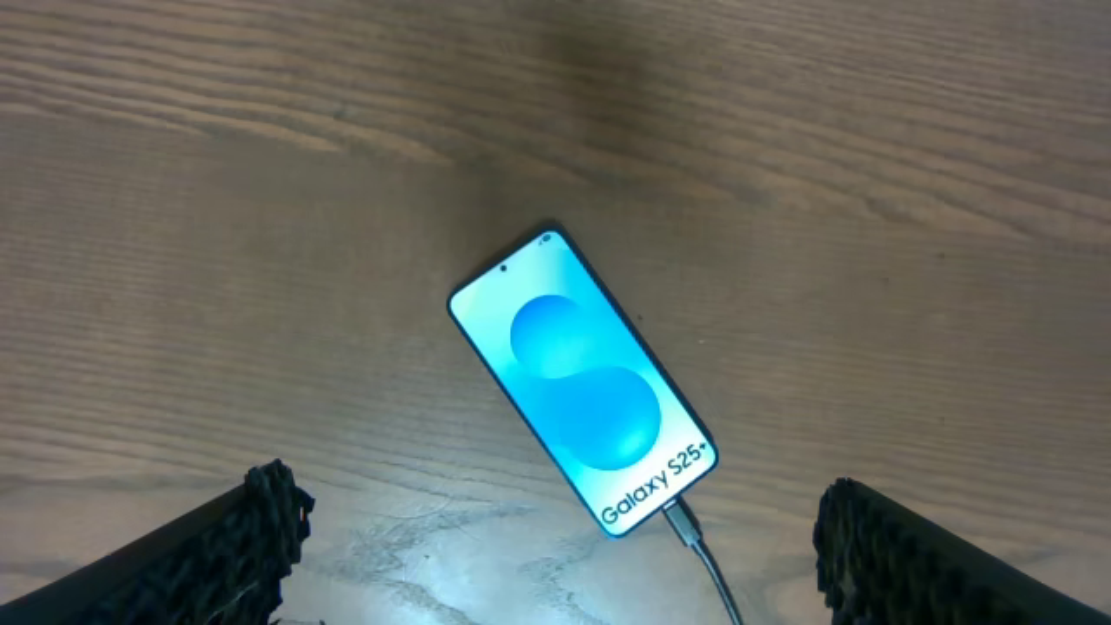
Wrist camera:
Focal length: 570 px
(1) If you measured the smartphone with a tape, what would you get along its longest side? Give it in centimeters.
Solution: ~15.7 cm
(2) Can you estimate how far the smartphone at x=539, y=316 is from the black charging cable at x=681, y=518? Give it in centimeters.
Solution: ~13.2 cm
